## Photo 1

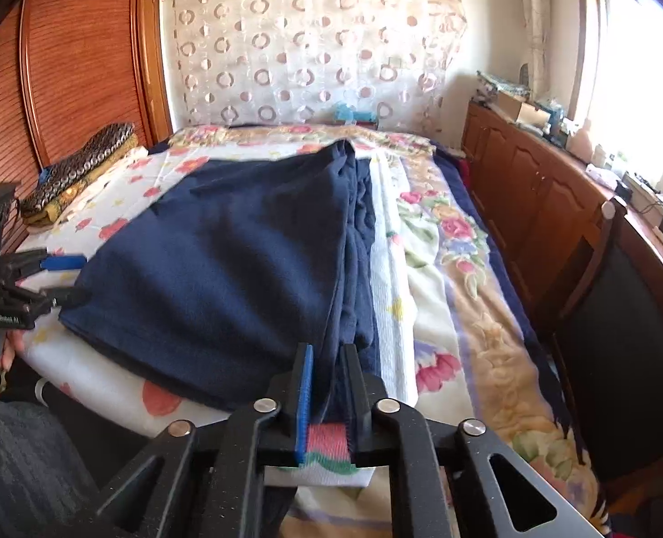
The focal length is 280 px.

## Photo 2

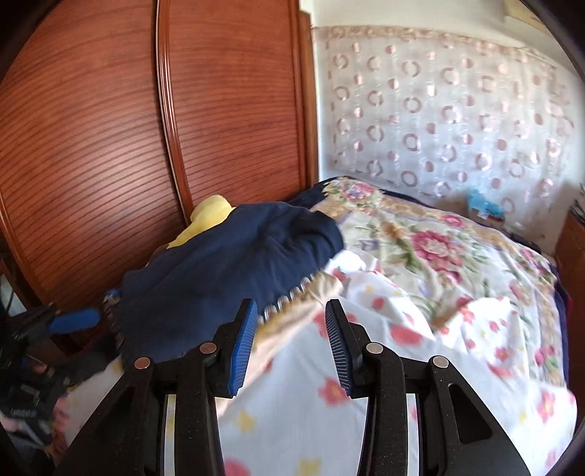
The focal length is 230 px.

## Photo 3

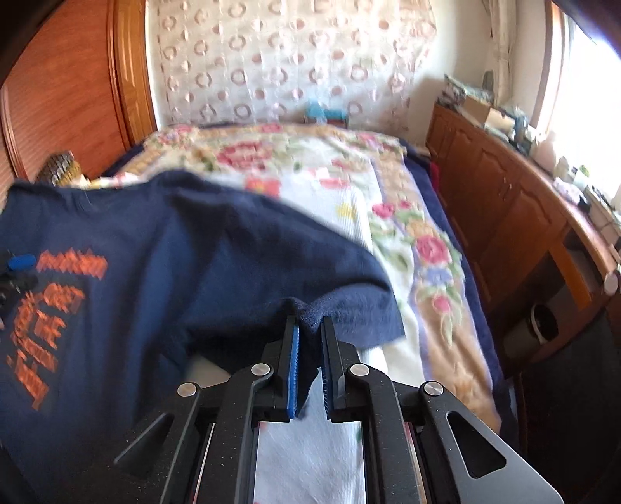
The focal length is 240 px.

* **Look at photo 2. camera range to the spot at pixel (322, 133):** 192.9 cm
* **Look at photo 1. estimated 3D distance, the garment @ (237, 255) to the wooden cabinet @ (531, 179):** 147.6 cm
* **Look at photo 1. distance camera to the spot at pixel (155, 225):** 27.1 cm
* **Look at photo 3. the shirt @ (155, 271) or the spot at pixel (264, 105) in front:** the shirt @ (155, 271)
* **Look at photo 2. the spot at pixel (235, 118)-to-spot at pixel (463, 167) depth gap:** 54.6 cm
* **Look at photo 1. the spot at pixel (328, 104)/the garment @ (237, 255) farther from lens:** the spot at pixel (328, 104)
